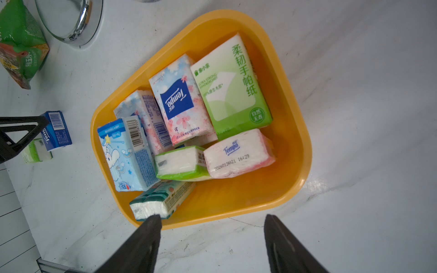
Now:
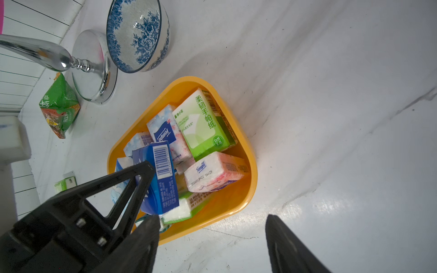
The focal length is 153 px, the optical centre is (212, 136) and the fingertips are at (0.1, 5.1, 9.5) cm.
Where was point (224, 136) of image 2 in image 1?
[266, 109]
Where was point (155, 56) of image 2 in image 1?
out of view
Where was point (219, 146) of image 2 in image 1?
[257, 122]
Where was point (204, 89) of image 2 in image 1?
[246, 36]
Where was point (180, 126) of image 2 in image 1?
[202, 87]
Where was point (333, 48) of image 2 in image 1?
out of view
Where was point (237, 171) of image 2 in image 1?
[273, 157]
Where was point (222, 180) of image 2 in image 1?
[258, 167]
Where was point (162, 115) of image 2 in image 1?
[175, 70]
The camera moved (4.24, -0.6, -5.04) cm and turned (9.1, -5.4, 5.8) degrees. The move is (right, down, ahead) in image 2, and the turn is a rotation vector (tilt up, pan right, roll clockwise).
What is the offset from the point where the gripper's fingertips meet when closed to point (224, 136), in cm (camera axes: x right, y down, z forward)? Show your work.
Same point in image 1: (266, 109)
Lens distortion: small
Without the rotation = (266, 109) rotated by (-9.1, 5.4, -5.8) degrees = (280, 127)
Parallax in x = 280 - 224 = 56 px
Pixels from centre = 280 - 212 = 68 px
Depth = (focal length × move right - pixels from centre × move ahead) / parallax = (153 × 4.24 - 68 × (-5.04)) / 56 = (648.72 - (-342.72)) / 56 = 991.44 / 56 = 17.7 cm
Right of the camera = (x - centre x) × depth / focal length = (224 - 212) × 17.7 / 153 = 1.4 cm
Down from the camera = (y - centre y) × depth / focal length = (136 - 136) × 17.7 / 153 = 0.0 cm
From the fingertips = (right, down, depth) - fingertips = (1.4, 0.0, 17.7) - (0.1, 5.1, 9.5) = (1.3, -5.1, 8.2) cm
Between the fingers? no
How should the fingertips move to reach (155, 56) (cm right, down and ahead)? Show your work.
Same point in image 1: out of view, so can't triangulate
Depth by eye ≈ 21.8 cm
Right of the camera ≈ -8.2 cm
Down from the camera ≈ -10.6 cm
From the fingertips = (right, down, depth) - fingertips = (-8.2, -10.6, 21.8) - (0.1, 5.1, 9.5) = (-8.3, -15.7, 12.3) cm
Between the fingers? no
